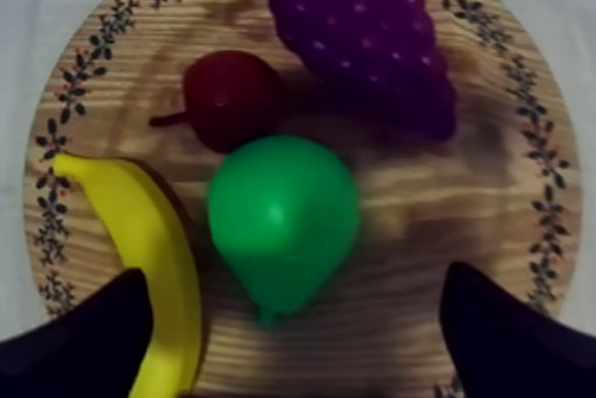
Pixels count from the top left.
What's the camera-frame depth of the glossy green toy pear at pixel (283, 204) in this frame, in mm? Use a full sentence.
The range from the camera to the glossy green toy pear at pixel (283, 204) is 176 mm.

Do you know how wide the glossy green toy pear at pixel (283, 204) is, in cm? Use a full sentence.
To fit around the glossy green toy pear at pixel (283, 204), the fingers should spread 6 cm.

